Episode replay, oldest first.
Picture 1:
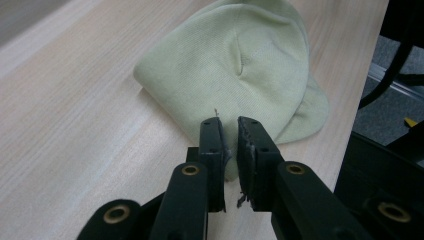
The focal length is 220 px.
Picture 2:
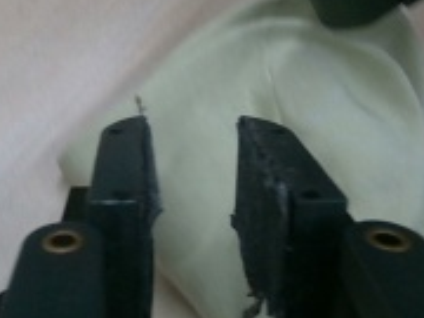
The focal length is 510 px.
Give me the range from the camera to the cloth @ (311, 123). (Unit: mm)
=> About 137 mm.
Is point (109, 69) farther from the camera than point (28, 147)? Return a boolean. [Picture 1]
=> True
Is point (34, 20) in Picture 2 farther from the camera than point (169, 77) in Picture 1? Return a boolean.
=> True
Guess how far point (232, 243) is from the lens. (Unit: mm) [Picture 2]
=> About 127 mm.
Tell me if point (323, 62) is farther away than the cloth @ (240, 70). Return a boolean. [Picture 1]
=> True
